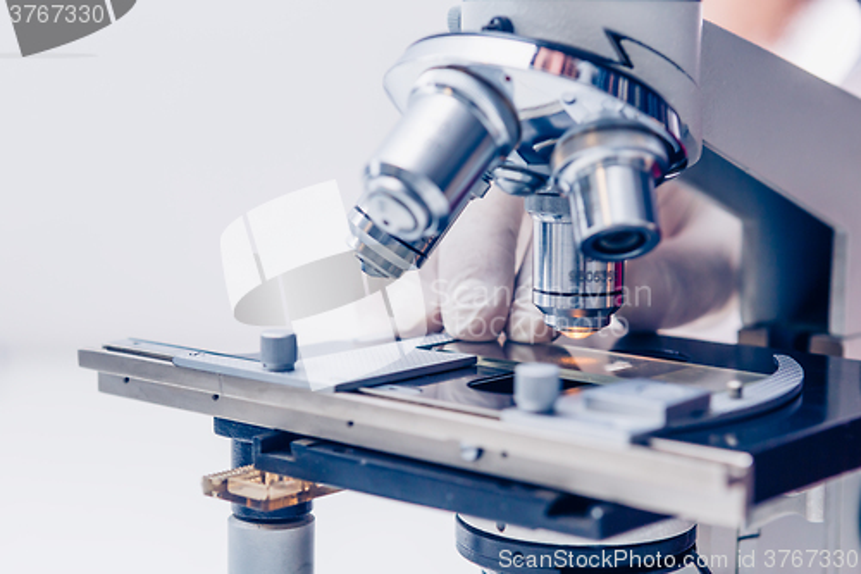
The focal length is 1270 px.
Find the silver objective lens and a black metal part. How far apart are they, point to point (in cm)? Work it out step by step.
Silver objective lens: pixel (438, 154), depth ≈ 24.6 cm
Black metal part: pixel (443, 486), depth ≈ 25.1 cm
Gap across the image ≈ 6.5 cm
Depth gap = 25.1 − 24.6 = 0.5 cm
Total distance = √(gap across the image² + depth gap²) = √(6.5² + 0.5²) = 6.5 cm
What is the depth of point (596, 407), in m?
0.244
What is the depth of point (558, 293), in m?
0.292
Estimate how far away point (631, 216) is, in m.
0.243
